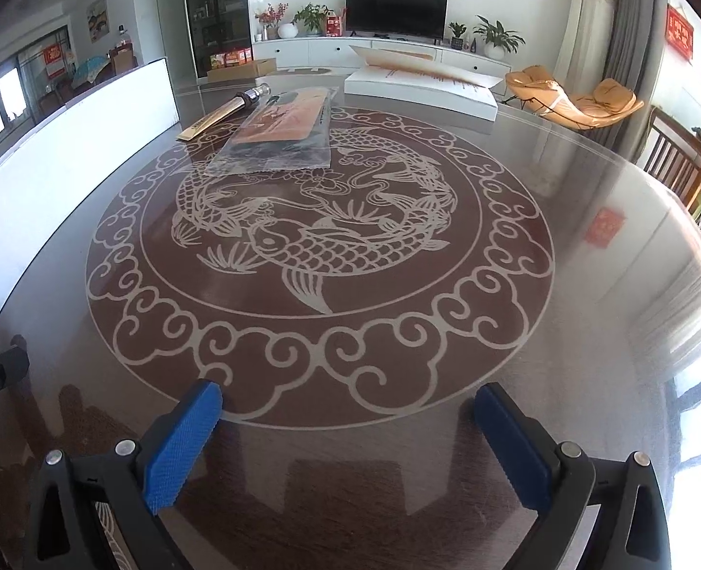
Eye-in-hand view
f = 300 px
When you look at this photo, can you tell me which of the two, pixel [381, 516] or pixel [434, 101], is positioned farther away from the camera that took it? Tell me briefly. Pixel [434, 101], by depth.
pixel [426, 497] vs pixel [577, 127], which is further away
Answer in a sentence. Pixel [577, 127] is deeper.
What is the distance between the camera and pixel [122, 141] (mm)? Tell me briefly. 242 millimetres.
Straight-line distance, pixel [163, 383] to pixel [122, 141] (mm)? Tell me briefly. About 305 millimetres, straight-line.
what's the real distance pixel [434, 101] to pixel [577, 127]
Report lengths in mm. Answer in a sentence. It comes to 1775 millimetres.
